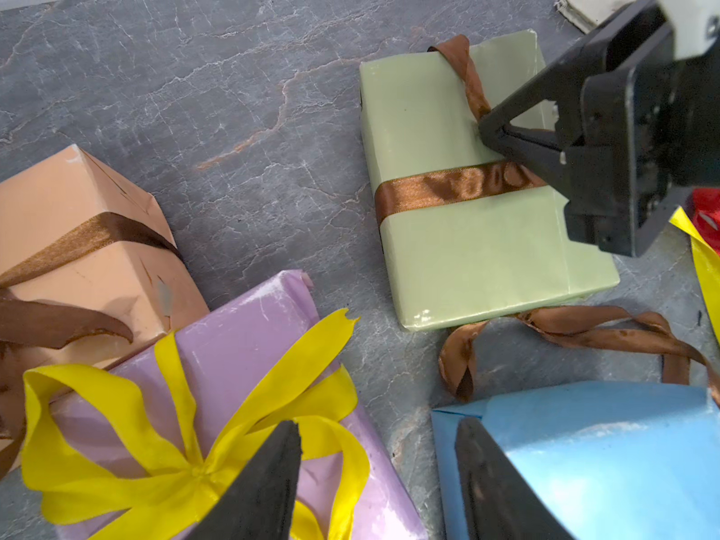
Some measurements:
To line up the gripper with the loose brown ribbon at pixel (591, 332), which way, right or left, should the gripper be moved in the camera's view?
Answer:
right
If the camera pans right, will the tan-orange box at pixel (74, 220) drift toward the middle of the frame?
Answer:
no
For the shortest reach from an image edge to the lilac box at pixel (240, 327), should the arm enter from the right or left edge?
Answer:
left
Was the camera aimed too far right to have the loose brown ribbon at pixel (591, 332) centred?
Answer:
no
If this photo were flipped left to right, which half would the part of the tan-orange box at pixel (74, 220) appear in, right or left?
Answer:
right
